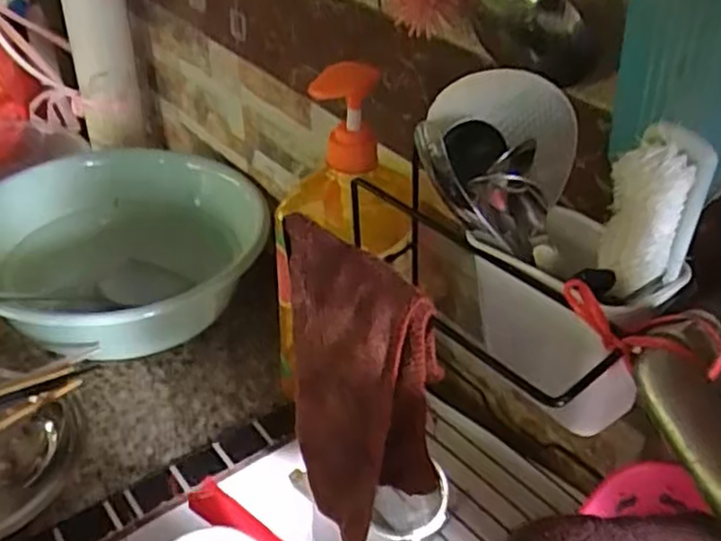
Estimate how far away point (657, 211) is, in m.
0.304
